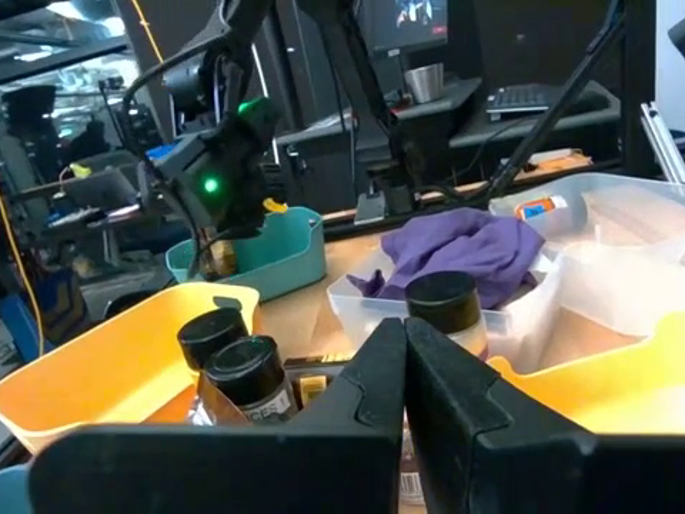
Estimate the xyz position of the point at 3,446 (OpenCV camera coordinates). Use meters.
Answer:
(-0.311, 0.174, 0.421)

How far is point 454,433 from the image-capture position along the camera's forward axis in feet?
0.21

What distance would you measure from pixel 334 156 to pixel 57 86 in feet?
10.89

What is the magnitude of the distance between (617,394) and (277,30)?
3.692 ft

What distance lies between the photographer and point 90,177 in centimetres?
221.9

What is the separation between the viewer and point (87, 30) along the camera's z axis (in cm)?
343.7

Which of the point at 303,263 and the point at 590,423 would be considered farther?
the point at 303,263

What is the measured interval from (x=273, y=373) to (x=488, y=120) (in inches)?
37.18

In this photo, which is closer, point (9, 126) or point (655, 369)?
point (655, 369)

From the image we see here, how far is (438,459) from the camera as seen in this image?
0.243 feet

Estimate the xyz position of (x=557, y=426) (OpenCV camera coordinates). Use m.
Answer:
(0.027, 0.022, 0.058)

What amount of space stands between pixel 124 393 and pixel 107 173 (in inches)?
80.17

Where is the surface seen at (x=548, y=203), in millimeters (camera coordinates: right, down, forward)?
(238, -62, 530)

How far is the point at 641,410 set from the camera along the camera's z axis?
28.8 centimetres

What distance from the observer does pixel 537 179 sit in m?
0.75

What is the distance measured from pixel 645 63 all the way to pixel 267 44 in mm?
848

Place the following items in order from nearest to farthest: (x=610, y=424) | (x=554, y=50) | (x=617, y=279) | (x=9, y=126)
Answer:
(x=610, y=424) < (x=617, y=279) < (x=554, y=50) < (x=9, y=126)

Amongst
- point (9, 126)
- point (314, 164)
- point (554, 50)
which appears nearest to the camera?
point (314, 164)

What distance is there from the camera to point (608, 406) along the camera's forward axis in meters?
0.30

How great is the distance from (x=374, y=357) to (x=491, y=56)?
2694 millimetres

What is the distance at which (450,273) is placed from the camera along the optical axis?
0.966 ft

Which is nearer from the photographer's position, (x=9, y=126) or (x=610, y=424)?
(x=610, y=424)

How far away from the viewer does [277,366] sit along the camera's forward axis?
27.0 centimetres
